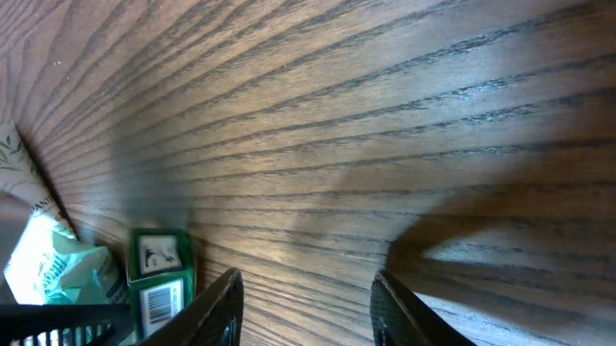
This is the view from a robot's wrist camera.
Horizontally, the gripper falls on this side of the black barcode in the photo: right
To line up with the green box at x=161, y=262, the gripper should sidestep left.
